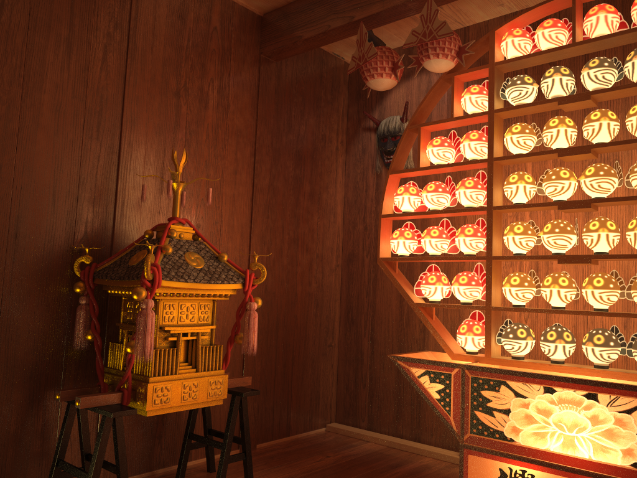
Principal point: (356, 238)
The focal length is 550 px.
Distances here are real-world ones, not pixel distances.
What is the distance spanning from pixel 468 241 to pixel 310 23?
1.51 metres

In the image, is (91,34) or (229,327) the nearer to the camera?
(91,34)

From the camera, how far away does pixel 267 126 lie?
10.7 ft

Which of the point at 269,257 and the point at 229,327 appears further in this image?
the point at 269,257

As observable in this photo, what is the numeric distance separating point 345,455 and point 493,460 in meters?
1.11

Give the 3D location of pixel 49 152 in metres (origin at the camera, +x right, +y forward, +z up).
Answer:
(-1.30, 2.32, 0.36)

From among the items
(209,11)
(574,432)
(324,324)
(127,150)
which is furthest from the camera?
(324,324)

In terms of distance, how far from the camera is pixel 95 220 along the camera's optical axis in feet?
8.09

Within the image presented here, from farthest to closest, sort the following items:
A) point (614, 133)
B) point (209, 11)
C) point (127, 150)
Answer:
1. point (209, 11)
2. point (127, 150)
3. point (614, 133)

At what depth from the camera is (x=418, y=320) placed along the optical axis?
132 inches

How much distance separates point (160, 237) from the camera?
2396mm

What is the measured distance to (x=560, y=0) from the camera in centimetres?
236

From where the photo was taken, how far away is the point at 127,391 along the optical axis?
212 centimetres

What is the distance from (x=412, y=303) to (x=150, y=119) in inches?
61.5

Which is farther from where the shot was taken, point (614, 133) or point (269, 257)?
point (269, 257)

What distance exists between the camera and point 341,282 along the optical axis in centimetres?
376

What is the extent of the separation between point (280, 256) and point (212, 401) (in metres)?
1.17

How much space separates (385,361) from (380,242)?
1.01 meters

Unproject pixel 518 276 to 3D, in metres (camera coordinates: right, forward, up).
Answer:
(0.69, 2.34, -0.16)

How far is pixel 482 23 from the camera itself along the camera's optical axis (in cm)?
327

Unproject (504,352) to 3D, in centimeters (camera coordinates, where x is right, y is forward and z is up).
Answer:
(80, 299, -62)

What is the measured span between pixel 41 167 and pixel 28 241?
12.3 inches

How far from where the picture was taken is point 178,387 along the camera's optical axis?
2207 mm
